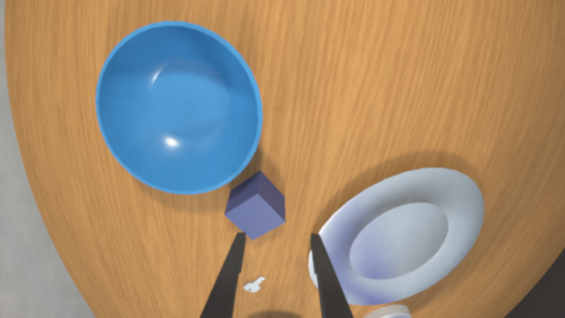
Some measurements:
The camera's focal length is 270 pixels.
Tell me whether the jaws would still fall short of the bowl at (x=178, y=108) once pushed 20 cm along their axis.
Nope
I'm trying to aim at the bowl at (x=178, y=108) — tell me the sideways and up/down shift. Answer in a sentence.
Depth aside, aligning with the bowl at (x=178, y=108) needs a move of 8.3 cm to the left and 7.2 cm up.
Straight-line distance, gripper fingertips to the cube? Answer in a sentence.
Measured from the fingertips, the cube is 4.8 cm away.
